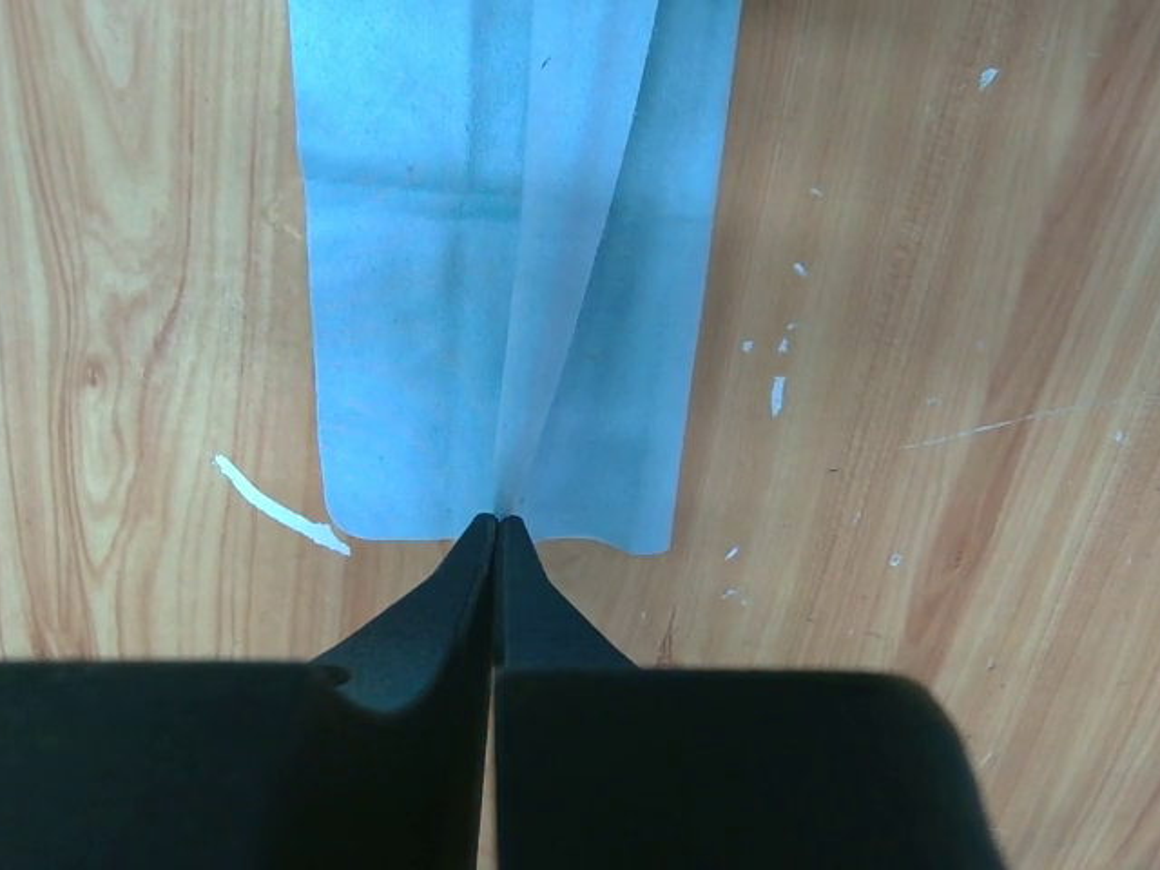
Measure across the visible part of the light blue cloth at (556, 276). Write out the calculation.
Actual span ≈ 7.5 cm
Edge pixels: (310, 276), (705, 276)
Apparent span = 705 − 310 = 395 px
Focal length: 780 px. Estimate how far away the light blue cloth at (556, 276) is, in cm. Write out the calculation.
Distance from the camera = focal length × actual span / apparent span = 780 × 7.5 / 395 = 14.8 cm
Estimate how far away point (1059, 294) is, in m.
0.162
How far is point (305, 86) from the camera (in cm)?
13.3
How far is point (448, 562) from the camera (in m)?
0.118
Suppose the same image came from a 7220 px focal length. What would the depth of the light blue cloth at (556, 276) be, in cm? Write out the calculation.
Distance from the camera = focal length × actual span / apparent span = 7220 × 7.5 / 395 = 137.1 cm
